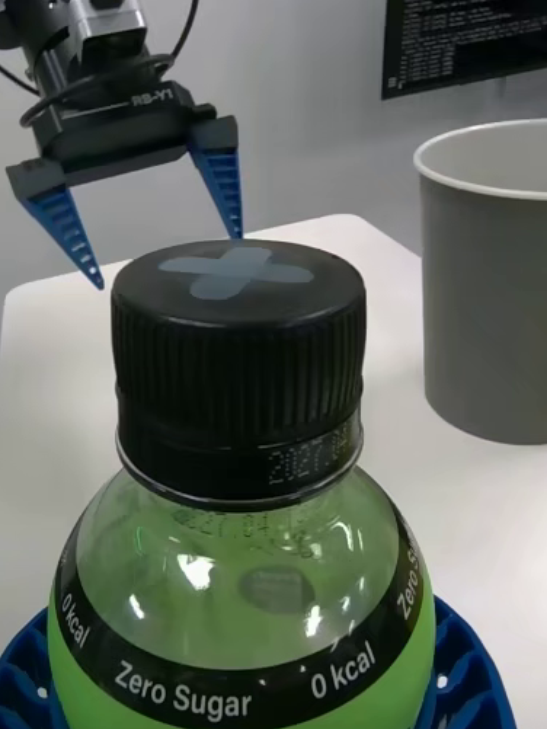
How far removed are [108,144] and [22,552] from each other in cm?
32.7

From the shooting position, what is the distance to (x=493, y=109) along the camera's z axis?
2.011m

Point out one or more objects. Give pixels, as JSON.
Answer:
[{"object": "bottle", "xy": [237, 616]}]

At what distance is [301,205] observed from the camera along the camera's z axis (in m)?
1.936

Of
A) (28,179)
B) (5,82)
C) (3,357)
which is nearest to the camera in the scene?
(28,179)

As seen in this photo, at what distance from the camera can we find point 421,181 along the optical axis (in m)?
0.466

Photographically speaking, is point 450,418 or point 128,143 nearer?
point 128,143

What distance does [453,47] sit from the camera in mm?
1548

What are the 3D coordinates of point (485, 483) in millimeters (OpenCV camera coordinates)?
(176, 100, 480)

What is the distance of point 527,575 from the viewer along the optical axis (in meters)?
0.403

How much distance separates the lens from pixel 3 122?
1504mm

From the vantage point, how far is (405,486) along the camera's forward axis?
1.589 ft

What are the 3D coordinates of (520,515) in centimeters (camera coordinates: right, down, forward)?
(19.3, 11.9, 44.9)

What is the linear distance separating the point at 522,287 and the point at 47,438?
455mm

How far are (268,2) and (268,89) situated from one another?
0.693 feet

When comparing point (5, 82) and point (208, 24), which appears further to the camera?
point (208, 24)

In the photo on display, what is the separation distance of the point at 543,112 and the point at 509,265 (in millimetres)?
2004

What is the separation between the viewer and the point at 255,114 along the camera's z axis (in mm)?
1731
